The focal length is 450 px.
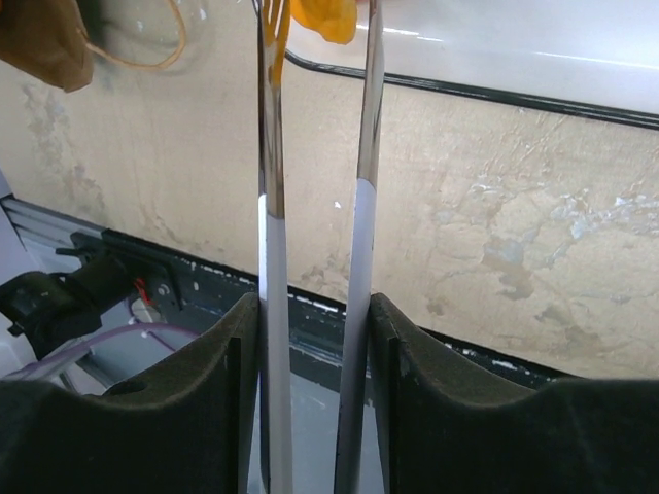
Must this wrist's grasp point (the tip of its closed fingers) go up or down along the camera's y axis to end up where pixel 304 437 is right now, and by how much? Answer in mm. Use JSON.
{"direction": "down", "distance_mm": 219}

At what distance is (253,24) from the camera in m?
0.292

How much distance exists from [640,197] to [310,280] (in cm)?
25.1

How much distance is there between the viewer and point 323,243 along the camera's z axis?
365 mm

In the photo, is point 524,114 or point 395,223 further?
point 395,223

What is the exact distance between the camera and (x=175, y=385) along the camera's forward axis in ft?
0.236

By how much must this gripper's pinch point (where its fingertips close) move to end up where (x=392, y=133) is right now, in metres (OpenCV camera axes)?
(0.044, -0.089, 0.132)

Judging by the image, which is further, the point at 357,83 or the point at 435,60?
the point at 357,83

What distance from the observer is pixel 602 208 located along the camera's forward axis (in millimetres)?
239

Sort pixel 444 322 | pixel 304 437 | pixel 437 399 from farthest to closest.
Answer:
pixel 304 437 > pixel 444 322 > pixel 437 399

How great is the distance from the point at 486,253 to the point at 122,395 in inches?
10.31

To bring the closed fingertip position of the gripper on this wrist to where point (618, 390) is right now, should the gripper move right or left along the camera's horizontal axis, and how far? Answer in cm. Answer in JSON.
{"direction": "right", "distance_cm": 2.7}

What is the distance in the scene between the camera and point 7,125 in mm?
552

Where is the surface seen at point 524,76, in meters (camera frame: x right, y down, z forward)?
(0.098, -0.086, 0.225)

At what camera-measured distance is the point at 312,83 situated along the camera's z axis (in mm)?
293

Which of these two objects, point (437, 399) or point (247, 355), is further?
point (247, 355)

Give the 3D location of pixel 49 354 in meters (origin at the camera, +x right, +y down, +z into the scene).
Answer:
(-0.307, 0.118, 0.475)

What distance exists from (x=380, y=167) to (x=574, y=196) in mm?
116

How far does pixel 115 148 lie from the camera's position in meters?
0.452

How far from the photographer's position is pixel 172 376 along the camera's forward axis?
78mm

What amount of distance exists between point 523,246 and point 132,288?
0.465 metres

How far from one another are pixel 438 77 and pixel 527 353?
0.652ft

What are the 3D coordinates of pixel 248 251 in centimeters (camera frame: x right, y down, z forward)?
(-7.8, 0.5, 42.5)

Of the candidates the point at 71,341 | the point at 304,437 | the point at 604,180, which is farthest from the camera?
the point at 304,437

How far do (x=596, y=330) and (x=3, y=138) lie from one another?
701 mm

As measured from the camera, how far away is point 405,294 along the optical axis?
1.139ft

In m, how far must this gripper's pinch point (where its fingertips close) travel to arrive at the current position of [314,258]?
0.232
